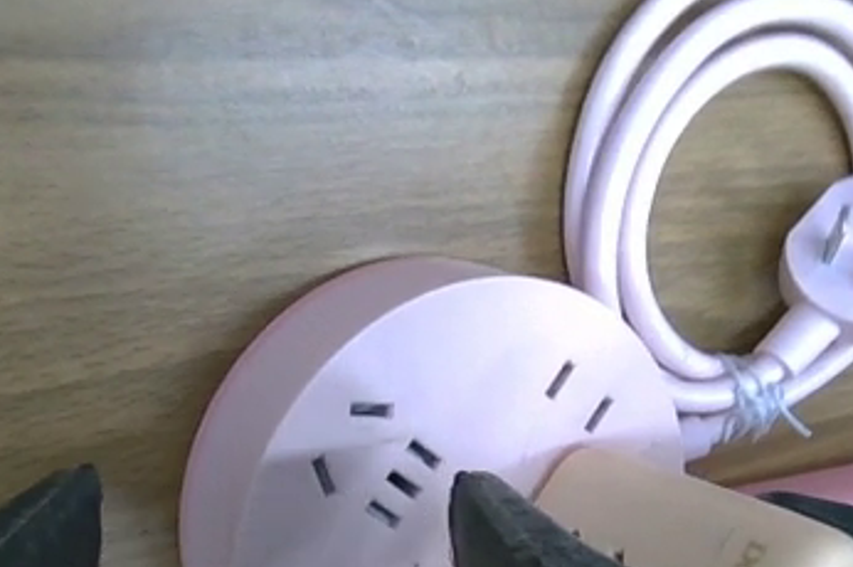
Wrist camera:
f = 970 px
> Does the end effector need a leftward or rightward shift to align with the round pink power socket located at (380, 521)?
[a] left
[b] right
b
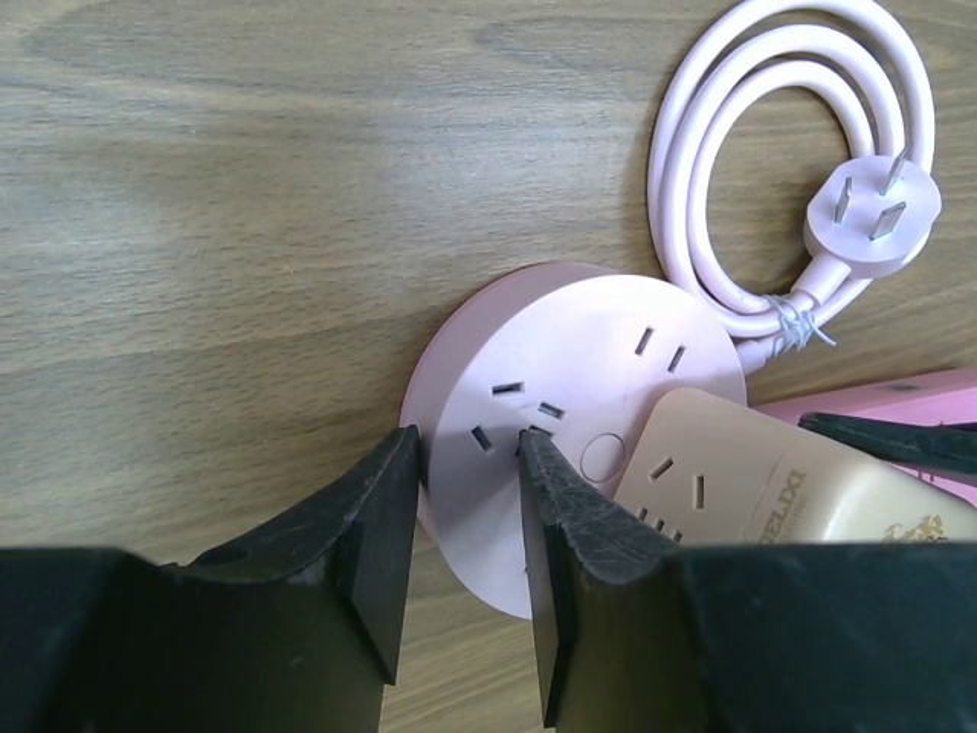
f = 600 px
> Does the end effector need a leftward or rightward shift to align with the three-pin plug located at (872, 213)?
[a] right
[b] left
a
